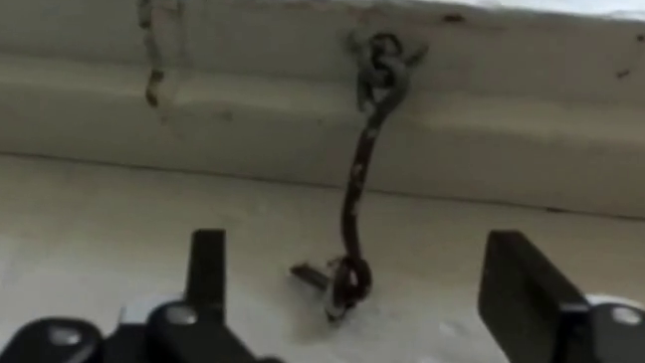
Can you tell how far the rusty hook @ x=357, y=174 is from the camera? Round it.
18 centimeters
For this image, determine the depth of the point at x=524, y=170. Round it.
20 centimeters
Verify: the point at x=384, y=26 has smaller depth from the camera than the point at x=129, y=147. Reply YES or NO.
YES
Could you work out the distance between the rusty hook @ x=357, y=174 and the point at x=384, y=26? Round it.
4 centimeters
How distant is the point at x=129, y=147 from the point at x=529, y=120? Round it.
11 centimeters
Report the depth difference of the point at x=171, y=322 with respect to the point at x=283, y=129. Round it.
-8 centimeters
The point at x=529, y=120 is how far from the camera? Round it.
19 centimeters
